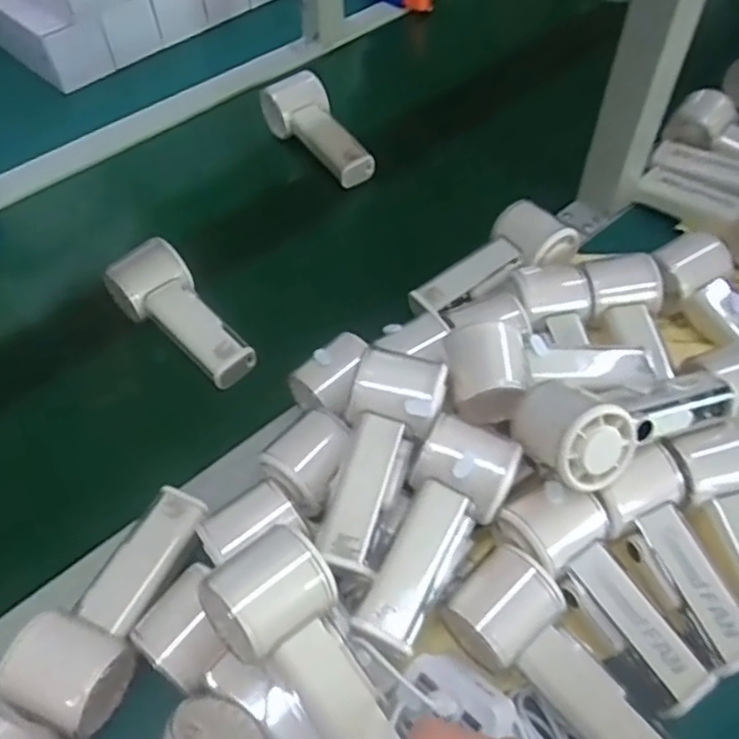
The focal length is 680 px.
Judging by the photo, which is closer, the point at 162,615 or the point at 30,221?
the point at 162,615

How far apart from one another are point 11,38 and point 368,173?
0.50m

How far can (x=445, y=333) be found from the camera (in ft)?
1.66

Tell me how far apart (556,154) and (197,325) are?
39.1 centimetres

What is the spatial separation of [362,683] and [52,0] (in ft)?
2.61

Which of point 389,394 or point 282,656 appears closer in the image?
point 282,656

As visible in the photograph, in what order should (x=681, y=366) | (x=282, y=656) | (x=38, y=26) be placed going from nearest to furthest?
(x=282, y=656), (x=681, y=366), (x=38, y=26)

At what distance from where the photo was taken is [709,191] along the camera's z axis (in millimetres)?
655

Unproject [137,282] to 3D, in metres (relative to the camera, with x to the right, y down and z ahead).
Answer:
(-0.197, -0.074, 0.581)

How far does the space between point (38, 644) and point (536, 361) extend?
1.177 feet

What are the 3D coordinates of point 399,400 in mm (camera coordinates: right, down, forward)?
(20, 20, 442)

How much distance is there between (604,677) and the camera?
0.40m

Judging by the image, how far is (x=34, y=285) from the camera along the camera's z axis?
1095 mm

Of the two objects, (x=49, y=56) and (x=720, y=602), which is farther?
(x=49, y=56)

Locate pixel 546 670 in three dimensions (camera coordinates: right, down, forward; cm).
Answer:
(10.4, 17.7, 40.2)

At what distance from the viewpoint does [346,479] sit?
43.6cm

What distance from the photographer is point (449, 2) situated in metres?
1.26

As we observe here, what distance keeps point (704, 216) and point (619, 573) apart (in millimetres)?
375

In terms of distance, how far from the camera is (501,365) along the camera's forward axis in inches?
18.26

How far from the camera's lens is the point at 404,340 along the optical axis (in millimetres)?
520

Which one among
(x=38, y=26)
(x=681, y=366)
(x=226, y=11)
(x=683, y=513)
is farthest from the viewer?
(x=226, y=11)

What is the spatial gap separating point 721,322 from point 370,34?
2.273 ft

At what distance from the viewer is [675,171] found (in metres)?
0.69
